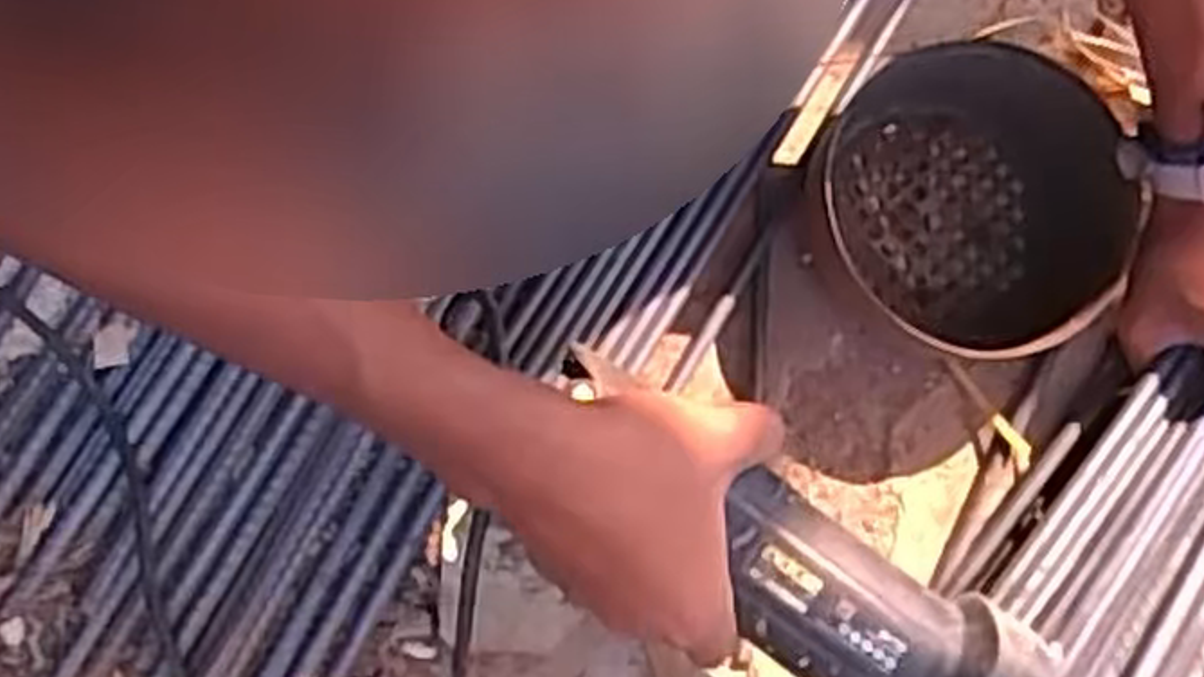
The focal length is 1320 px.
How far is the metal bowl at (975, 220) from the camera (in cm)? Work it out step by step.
Opposite edges: (810, 192), (1140, 192)
Real size ≈ 15.8 cm
Size in pixels = 1140 - 810 = 330 px
Distance = focal length × real size / size in pixels = 1320 × 15.8 / 330 = 63.2 cm
